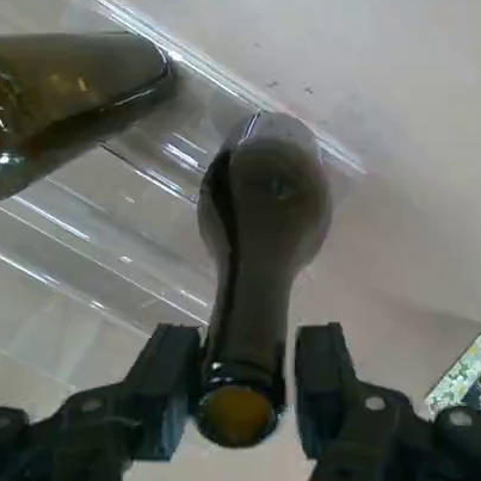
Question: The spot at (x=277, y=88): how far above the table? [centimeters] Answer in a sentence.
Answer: The spot at (x=277, y=88) is 0 cm above the table.

